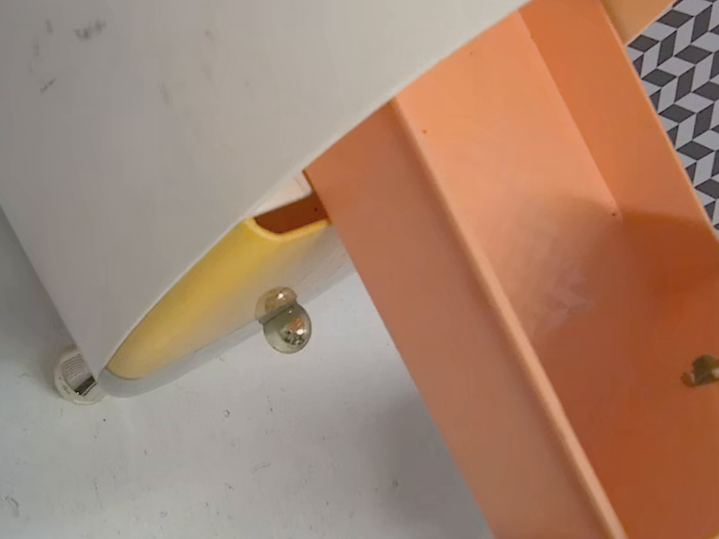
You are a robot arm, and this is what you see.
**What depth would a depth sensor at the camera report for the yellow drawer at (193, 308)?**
0.152 m

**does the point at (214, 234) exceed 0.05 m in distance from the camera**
Yes

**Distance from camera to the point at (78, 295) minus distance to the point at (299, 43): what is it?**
0.045 m

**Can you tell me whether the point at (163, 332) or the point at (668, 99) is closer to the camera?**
The point at (163, 332)

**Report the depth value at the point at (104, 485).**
0.247 m

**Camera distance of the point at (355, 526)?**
0.350 m

